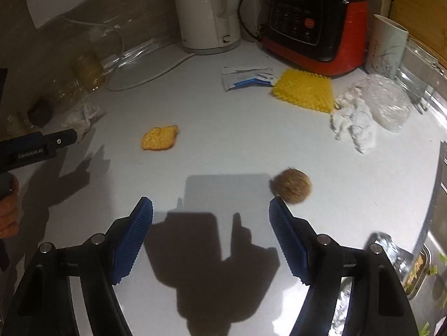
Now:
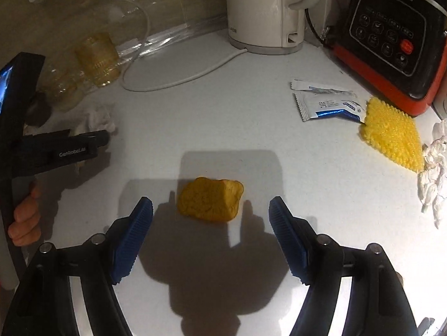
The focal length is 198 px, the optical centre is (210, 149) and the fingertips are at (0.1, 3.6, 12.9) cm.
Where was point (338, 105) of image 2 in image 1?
[251, 76]
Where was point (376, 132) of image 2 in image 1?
[281, 89]
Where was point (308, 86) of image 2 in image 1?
[234, 70]
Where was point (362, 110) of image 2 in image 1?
[275, 78]
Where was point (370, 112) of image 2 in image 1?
[282, 78]
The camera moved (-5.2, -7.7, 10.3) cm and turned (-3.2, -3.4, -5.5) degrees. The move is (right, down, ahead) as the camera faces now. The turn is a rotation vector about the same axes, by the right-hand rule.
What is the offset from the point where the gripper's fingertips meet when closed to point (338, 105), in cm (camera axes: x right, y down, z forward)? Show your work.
In image 1: (251, 76)
Lens distortion: too large to triangulate
Depth ≈ 19.0 cm
Right of the camera ≈ 14.9 cm
Down from the camera ≈ -5.2 cm
From the fingertips = (right, down, depth) − fingertips = (14.9, -5.2, 19.0) − (0.1, 3.6, 12.9) = (14.8, -8.8, 6.1) cm
Between the fingers? no
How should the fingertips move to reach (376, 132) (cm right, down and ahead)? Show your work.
In image 1: (281, 89)
Lens distortion: too large to triangulate
Depth ≈ 16.3 cm
Right of the camera ≈ 18.8 cm
Down from the camera ≈ -1.9 cm
From the fingertips = (right, down, depth) − fingertips = (18.8, -1.9, 16.3) − (0.1, 3.6, 12.9) = (18.7, -5.5, 3.4) cm
Between the fingers? no
